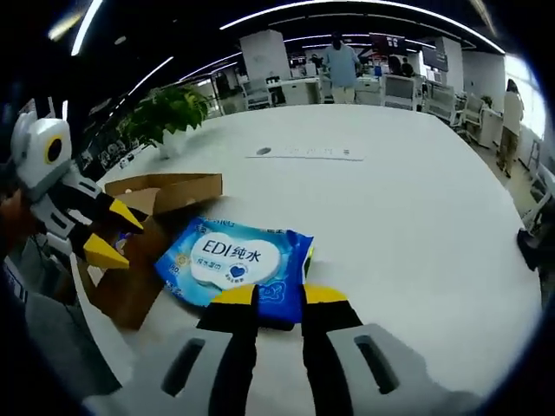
### How far away from the viewer does the desk at (416, 225) sit?
[A] 0.427 m [B] 0.300 m [C] 0.211 m
C

### The leafy green potted plant at (169, 111) or the broad white round table at (416, 199), which one's closer?
[A] the leafy green potted plant [B] the broad white round table
B

### The box at (165, 195) and the desk at (416, 225): distance?
[A] 0.226 m [B] 0.353 m [C] 0.550 m [D] 0.145 m
B

### Say how far the broad white round table at (416, 199) is from the leafy green potted plant at (169, 111).
[A] 0.371 m [B] 0.777 m [C] 1.630 m [D] 0.177 m
B

### Quick one: depth of the box at (165, 195)?
[A] 0.078 m [B] 0.127 m [C] 0.337 m [D] 0.207 m
D

